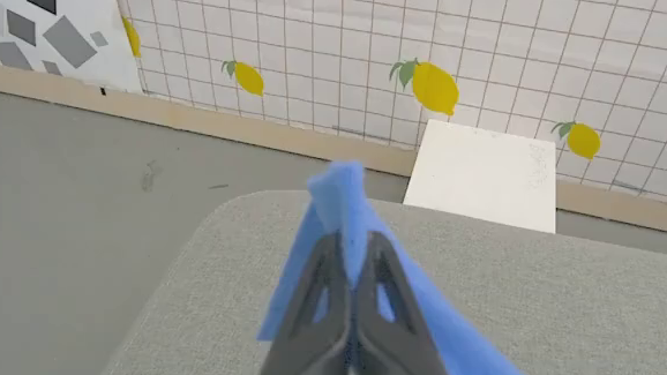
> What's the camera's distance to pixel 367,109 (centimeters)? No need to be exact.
about 105cm
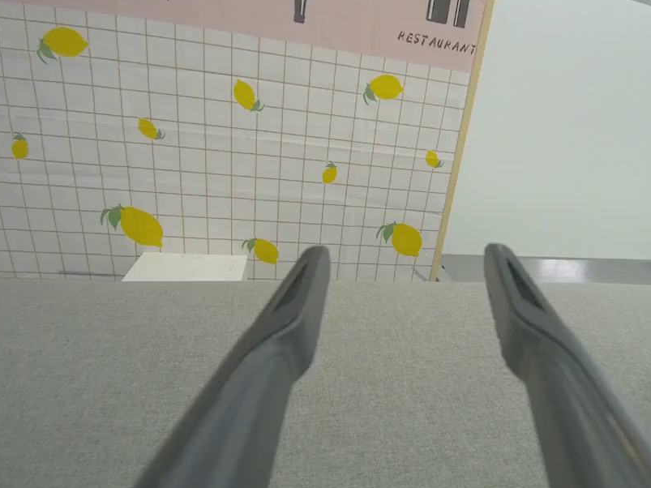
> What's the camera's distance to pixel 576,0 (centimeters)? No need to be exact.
about 93cm
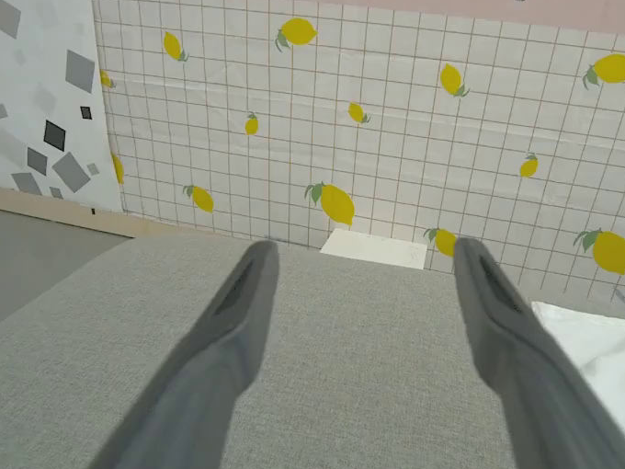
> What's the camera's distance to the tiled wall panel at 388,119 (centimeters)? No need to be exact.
about 93cm
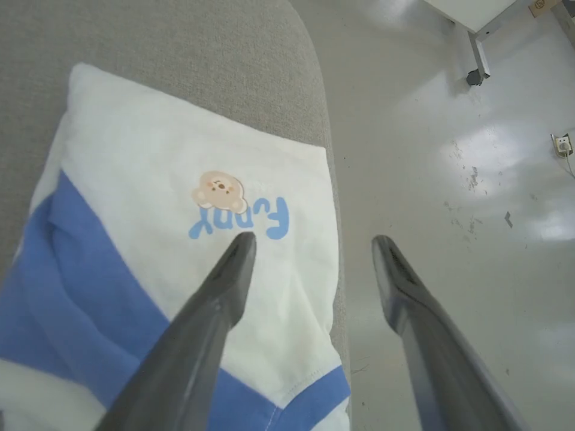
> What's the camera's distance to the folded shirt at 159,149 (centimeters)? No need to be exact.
about 16cm
